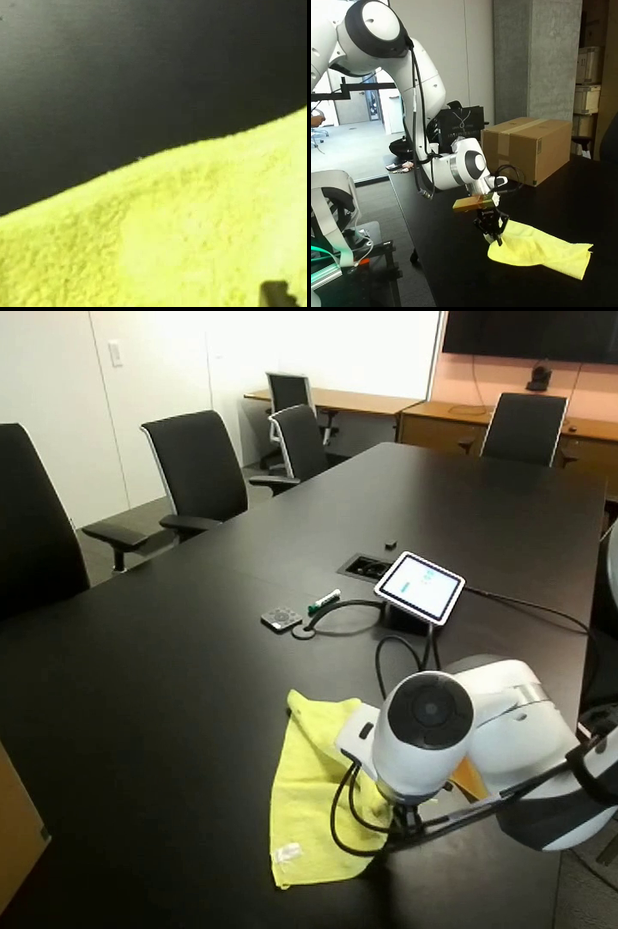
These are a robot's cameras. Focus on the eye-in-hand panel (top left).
Checking: how far is the towel near column 87, row 296 from my camera right now?
Answer:
about 21.5 centimeters
Please give distance of the surface at column 139, row 110 from the towel near column 87, row 296.
Answer:
about 6.0 centimeters
How far into the scene is the surface at column 215, row 147, counting from the camera?
Answer:
about 19.9 centimeters
the surface at column 42, row 243 further than 43 centimeters from cam
Write 1 for yes and 0 for no.
Answer:
0
